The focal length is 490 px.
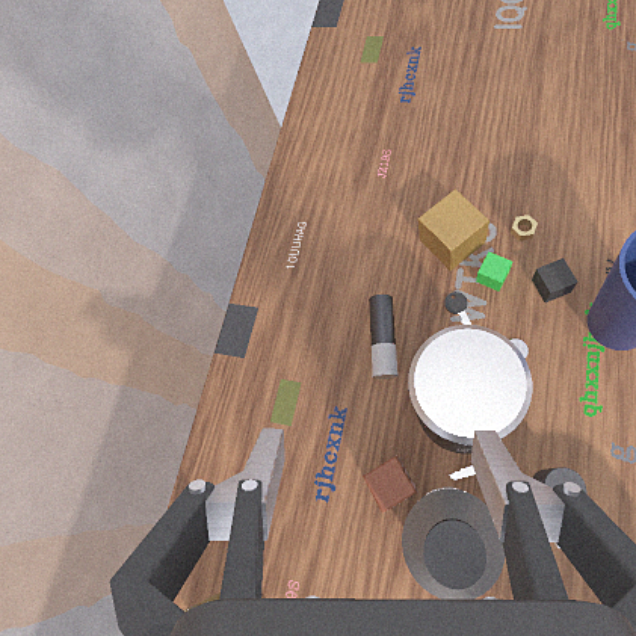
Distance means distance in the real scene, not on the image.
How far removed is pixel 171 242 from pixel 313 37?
1.416 feet

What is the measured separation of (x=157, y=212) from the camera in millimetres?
806

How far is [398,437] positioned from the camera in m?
0.396

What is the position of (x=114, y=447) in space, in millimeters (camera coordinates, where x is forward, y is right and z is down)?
(797, -317, 202)

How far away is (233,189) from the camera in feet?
3.370

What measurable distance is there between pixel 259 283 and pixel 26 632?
1.951 ft

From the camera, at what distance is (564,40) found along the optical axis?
47.7 cm

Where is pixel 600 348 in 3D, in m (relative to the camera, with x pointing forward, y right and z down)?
(0.379, 0.228, 0.025)

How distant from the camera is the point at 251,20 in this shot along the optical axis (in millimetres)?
1838

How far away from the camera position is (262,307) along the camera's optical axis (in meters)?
0.462

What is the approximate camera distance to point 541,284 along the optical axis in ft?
1.281

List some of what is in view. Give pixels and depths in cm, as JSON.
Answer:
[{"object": "battery", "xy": [382, 337], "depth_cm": 40.3}, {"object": "bottle", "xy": [452, 544], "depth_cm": 23.6}, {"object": "block", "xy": [390, 484], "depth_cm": 35.9}, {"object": "can", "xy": [469, 385], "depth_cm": 28.9}, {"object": "key", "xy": [458, 305], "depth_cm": 41.5}]

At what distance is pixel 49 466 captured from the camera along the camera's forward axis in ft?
2.224
